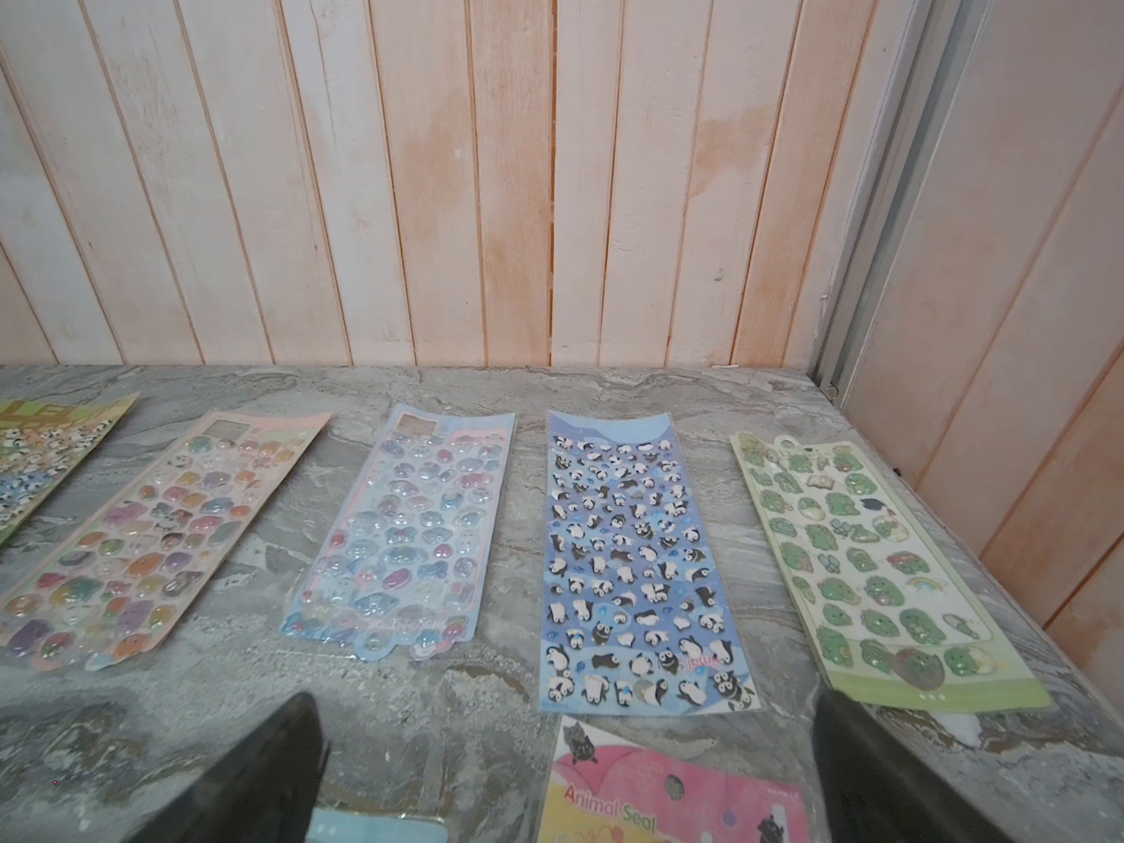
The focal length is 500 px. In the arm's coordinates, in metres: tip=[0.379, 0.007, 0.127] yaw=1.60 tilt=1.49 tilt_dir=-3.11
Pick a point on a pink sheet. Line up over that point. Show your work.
Pink sheet: at (674, 815)
Going straight down, the gripper lands: below the image
Offset right in the image ~ 0.038 m
Offset up in the image ~ 0.035 m
Image right, in the arm's axes = (cos(yaw), sin(yaw)) = (cos(1.60), sin(1.60)) = (-0.029, 1.000)
Image up, in the arm's axes = (-sin(yaw), cos(yaw)) = (-1.000, -0.029)
Move = offset right * image right + offset up * image up = 0.038 * (-0.029, 1.000) + 0.035 * (-1.000, -0.029) = (-0.036, 0.037) m
New position = tip + move = (0.379, 0.007) + (-0.036, 0.037) = (0.343, 0.044) m
Length of the move = sqrt((-0.036)**2 + 0.037**2) = 0.052 m
Already lined up (within 0.02 m)? 0.052 >= 0.02, so no
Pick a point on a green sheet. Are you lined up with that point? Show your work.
Green sheet: at (882, 569)
Going straight down, the gripper lands: below the image
Offset right in the image ~ 0.173 m
Offset up in the image ~ 0.149 m
Image right, in the arm's axes = (cos(yaw), sin(yaw)) = (cos(1.60), sin(1.60)) = (-0.029, 1.000)
Image up, in the arm's axes = (-sin(yaw), cos(yaw)) = (-1.000, -0.029)
Move = offset right * image right + offset up * image up = 0.173 * (-0.029, 1.000) + 0.149 * (-1.000, -0.029) = (-0.154, 0.169) m
New position = tip + move = (0.379, 0.007) + (-0.154, 0.169) = (0.225, 0.176) m
Length of the move = sqrt((-0.154)**2 + 0.169**2) = 0.229 m
Lined up (within 0.02 m)? 0.229 >= 0.02, so no
